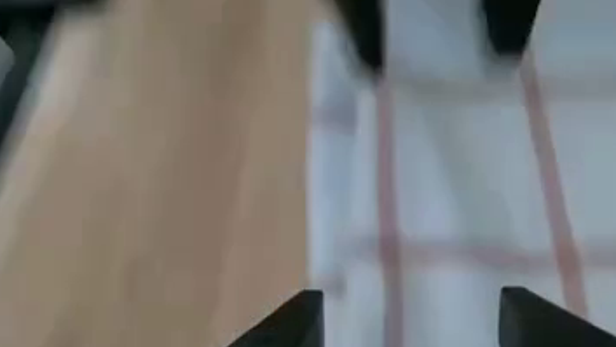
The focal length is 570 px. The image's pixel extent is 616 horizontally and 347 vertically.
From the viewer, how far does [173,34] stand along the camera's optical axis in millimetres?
263

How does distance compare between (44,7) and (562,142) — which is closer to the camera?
(562,142)

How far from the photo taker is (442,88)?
0.223 metres

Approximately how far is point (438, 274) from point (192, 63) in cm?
14.0

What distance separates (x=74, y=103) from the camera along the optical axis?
0.248 metres

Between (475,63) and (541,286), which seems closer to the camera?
(541,286)

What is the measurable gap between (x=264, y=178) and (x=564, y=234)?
10.7 centimetres

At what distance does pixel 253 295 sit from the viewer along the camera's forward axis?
18.7 cm

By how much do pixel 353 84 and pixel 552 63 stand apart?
8.0cm

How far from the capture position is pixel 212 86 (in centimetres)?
24.2

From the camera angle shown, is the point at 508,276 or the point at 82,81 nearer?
the point at 508,276

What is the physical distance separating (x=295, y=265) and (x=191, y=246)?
0.126 ft

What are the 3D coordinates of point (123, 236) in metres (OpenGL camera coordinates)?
(-0.065, -0.023, -0.208)

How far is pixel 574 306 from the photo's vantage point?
167mm

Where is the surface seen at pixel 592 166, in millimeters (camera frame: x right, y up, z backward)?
(101, 3, -194)

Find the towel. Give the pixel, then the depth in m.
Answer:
(588, 173), 0.192 m

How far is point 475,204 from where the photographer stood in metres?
0.193

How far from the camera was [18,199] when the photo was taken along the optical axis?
22.4 cm
